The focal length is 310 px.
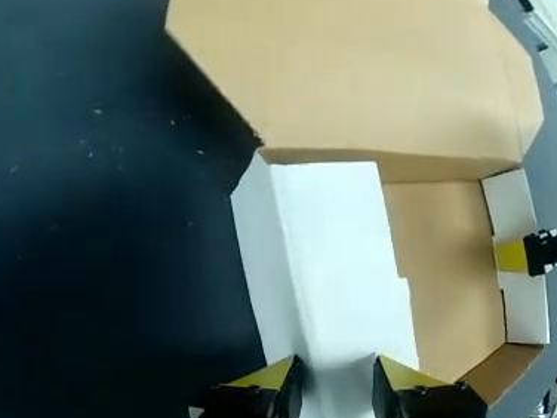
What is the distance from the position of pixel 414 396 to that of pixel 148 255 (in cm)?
10.7

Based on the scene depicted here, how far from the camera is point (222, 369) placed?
118 mm

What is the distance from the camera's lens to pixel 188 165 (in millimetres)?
132

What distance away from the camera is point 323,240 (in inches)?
4.04

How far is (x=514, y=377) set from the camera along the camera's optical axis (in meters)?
0.136

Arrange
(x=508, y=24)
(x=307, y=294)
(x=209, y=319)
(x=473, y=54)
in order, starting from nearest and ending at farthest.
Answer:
(x=307, y=294) → (x=209, y=319) → (x=473, y=54) → (x=508, y=24)

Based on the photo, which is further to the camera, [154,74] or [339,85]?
[154,74]

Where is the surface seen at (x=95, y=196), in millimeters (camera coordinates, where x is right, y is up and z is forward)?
(-77, 8, 115)

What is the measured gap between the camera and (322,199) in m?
0.106

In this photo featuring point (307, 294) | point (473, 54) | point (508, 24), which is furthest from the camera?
point (508, 24)

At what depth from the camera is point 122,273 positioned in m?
0.113

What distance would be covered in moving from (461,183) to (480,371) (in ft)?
0.453

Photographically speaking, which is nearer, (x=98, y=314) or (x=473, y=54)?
(x=98, y=314)

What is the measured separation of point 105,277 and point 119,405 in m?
0.053

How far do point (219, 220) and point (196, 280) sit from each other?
0.090ft

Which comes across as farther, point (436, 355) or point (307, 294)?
point (436, 355)

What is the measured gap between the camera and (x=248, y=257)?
0.125m

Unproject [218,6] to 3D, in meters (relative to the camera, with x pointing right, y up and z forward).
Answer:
(-0.025, 0.073, 0.094)

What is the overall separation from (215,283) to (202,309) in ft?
0.039

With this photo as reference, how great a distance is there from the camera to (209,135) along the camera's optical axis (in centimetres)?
13.8

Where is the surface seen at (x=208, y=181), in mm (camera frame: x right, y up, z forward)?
(-31, 12, 134)

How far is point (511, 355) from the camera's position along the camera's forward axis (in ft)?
0.535

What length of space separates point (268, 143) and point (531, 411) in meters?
0.365
